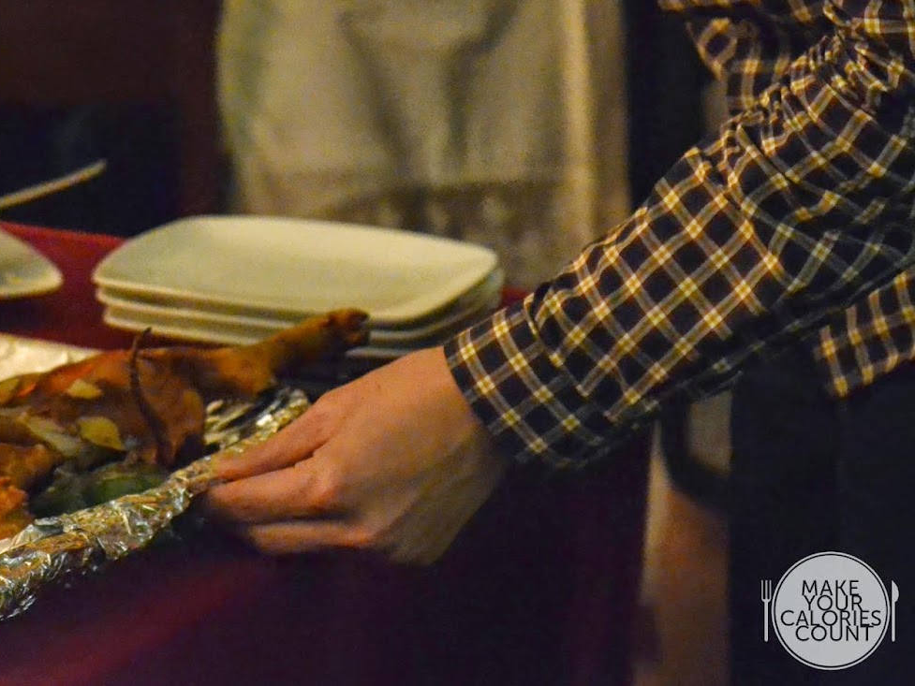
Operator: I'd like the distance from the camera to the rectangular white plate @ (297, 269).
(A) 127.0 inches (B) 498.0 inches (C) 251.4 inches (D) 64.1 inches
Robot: (D) 64.1 inches
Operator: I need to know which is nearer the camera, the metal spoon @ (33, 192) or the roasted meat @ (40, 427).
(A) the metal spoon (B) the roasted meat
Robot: (B) the roasted meat
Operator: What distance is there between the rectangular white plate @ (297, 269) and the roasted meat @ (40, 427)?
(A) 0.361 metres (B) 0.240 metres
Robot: (A) 0.361 metres
